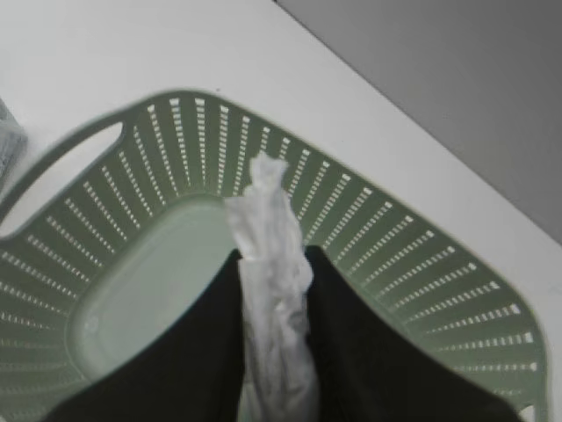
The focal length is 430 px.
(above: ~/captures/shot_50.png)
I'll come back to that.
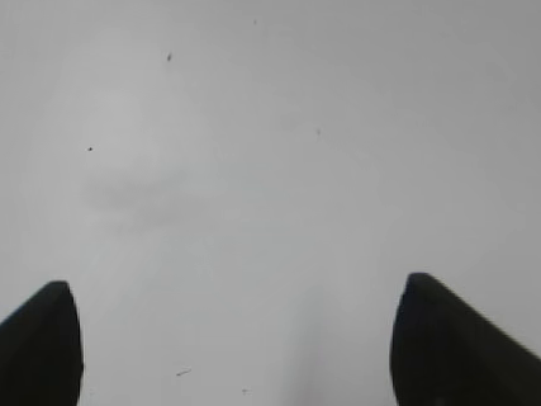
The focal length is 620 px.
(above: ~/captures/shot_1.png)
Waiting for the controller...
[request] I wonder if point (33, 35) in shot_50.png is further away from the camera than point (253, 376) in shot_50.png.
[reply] yes
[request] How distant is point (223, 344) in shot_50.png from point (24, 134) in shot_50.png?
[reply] I'd say 240 millimetres.
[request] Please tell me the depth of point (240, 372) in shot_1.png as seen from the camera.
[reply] I'd say 316 millimetres.
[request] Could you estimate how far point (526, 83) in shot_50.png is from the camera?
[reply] It's 238 millimetres away.
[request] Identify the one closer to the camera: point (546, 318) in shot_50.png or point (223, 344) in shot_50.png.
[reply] Point (223, 344) in shot_50.png, by the look of it.
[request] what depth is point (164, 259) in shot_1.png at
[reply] Roughly 322 millimetres from the viewpoint.
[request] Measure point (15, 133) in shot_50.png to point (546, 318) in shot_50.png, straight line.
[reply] I get 321 millimetres.
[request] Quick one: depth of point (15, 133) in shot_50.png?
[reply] About 249 millimetres.
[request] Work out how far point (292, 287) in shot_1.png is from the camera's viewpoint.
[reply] 322 millimetres.
